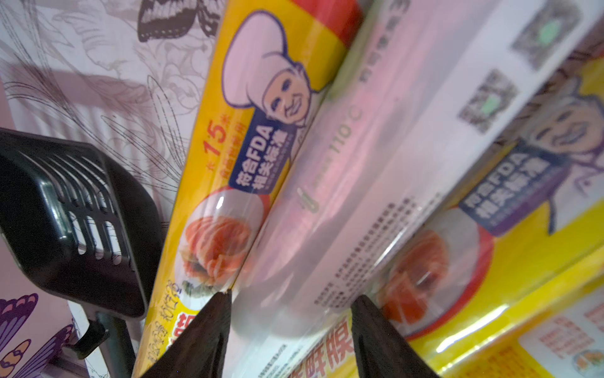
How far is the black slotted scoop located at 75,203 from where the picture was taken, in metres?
0.146m
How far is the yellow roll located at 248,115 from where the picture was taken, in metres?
0.064m
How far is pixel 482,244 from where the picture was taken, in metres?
0.068m
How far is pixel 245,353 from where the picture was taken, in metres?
0.095m
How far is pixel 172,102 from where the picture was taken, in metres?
0.110m
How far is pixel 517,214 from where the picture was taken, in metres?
0.062m
